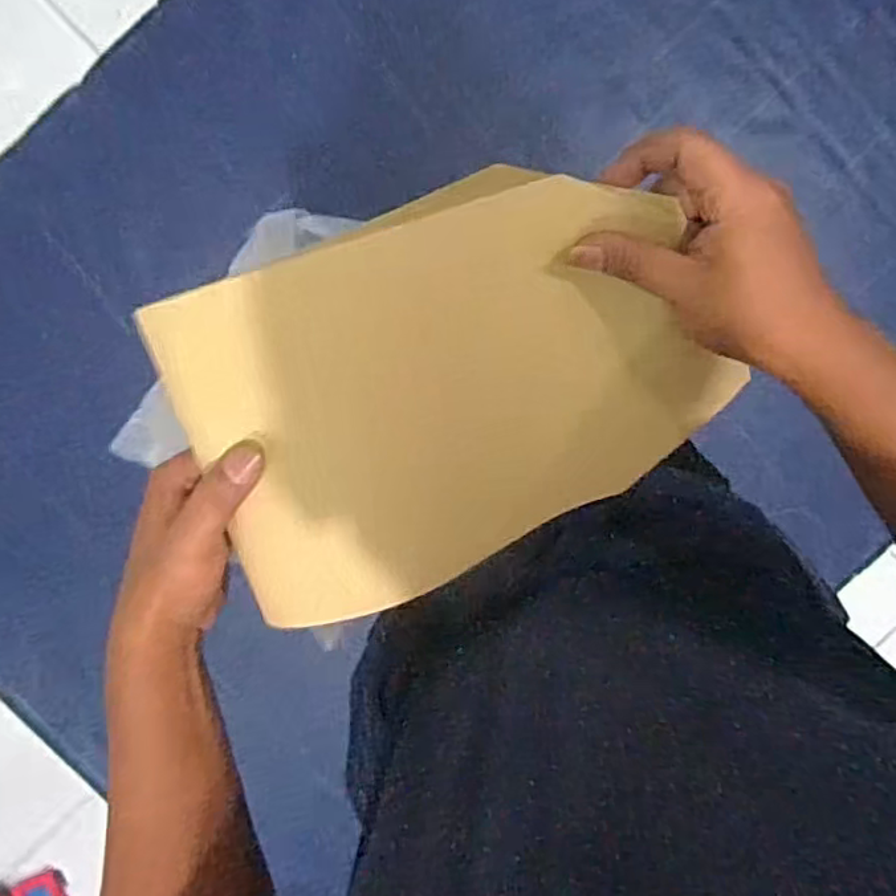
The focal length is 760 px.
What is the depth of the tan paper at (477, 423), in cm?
38.7
